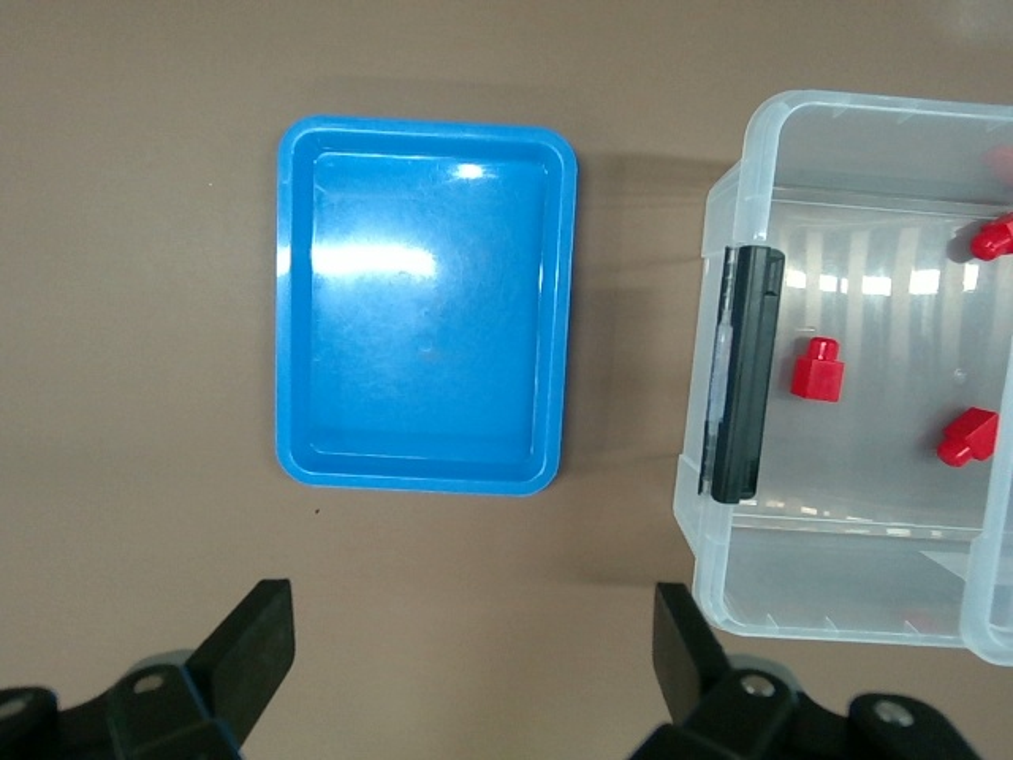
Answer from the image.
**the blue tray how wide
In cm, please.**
about 26.3cm

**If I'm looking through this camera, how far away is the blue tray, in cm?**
about 57.3cm

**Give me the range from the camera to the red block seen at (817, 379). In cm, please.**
about 55.4cm

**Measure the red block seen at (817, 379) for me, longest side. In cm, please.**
about 5.8cm

